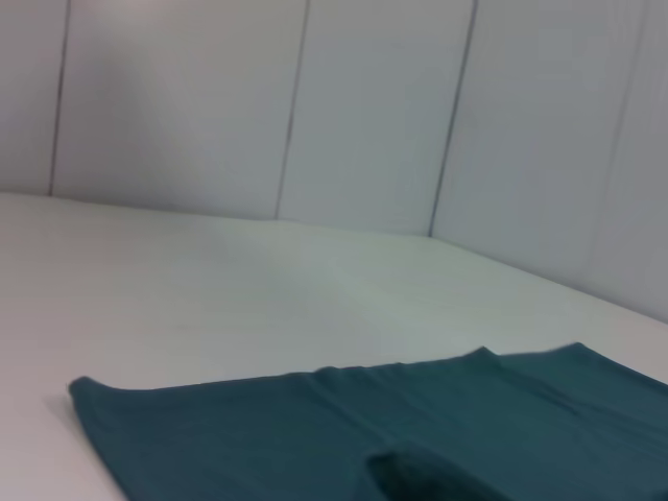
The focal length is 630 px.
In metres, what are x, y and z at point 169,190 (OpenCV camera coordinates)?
(-0.278, -0.114, 1.126)

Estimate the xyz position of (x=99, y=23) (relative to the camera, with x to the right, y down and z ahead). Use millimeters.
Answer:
(-361, -368, 1021)

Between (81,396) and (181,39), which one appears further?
(181,39)

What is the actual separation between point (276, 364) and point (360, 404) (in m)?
0.084

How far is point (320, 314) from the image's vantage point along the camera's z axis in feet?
2.185

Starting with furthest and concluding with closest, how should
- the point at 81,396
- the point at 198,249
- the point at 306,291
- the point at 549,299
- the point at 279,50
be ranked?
the point at 279,50 → the point at 549,299 → the point at 198,249 → the point at 306,291 → the point at 81,396

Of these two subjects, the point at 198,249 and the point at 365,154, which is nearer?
the point at 198,249

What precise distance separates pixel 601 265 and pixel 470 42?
0.578 metres

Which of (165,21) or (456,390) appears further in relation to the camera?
(165,21)

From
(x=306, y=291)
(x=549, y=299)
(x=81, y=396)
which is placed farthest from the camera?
(x=549, y=299)

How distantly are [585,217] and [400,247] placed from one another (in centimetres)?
32.9

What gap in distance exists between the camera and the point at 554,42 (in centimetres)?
119.9

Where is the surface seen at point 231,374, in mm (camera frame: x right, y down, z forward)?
(-69, 86, 461)

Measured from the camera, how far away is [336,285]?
81.1cm

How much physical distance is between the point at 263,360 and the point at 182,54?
0.751 metres

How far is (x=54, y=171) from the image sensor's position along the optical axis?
103.7 cm

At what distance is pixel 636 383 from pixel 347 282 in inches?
14.54

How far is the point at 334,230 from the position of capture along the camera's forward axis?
50.15 inches

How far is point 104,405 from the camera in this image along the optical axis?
36.8 centimetres

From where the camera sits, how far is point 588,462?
41.8 centimetres

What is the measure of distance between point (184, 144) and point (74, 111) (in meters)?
0.183

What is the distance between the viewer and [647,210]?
3.374 ft

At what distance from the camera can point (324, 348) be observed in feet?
1.837
